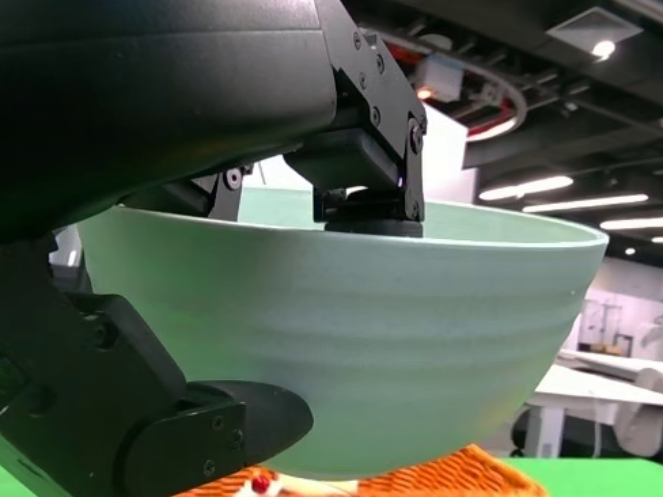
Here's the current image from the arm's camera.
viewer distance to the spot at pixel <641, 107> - 16.4 ft
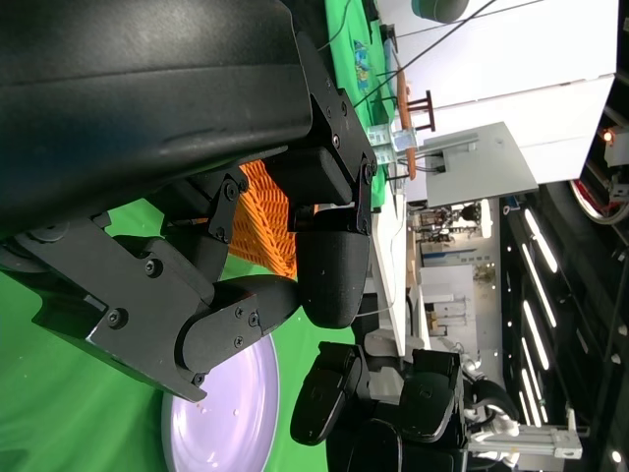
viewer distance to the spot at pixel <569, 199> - 17.7 ft
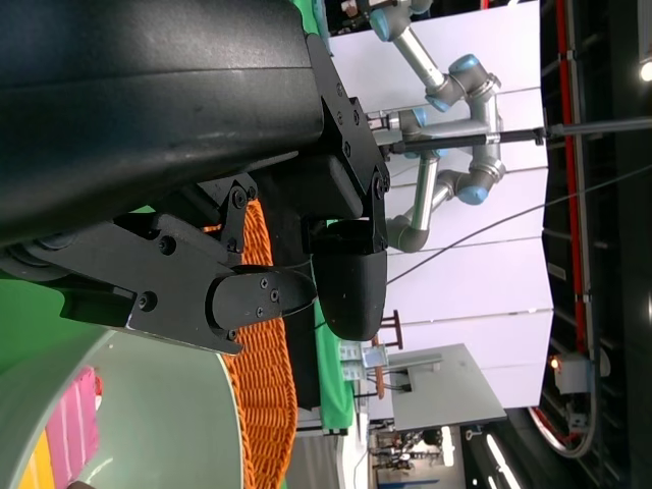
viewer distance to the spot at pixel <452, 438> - 17.5 ft
